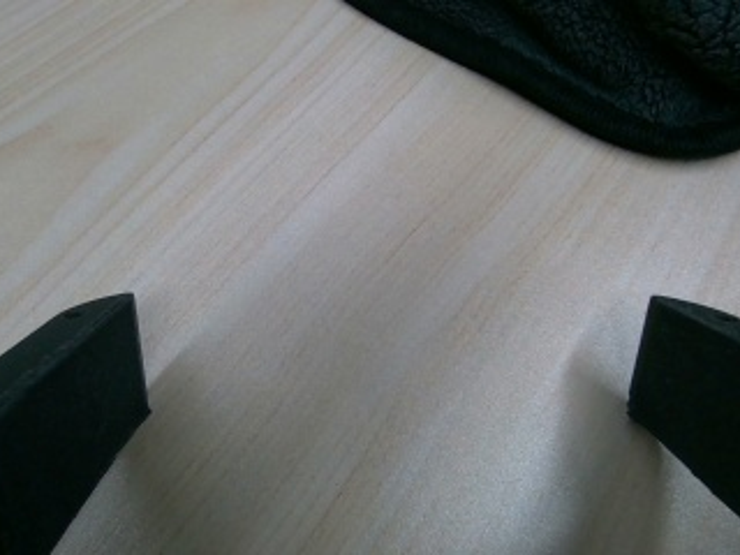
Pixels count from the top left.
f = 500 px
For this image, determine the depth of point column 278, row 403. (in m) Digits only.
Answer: 0.096
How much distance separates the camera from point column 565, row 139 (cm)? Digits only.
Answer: 13.0
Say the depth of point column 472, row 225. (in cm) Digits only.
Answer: 11.7
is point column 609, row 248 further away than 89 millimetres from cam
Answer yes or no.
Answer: Yes.
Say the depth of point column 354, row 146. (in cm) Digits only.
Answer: 12.5
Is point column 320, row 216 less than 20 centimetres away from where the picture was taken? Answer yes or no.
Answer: Yes.
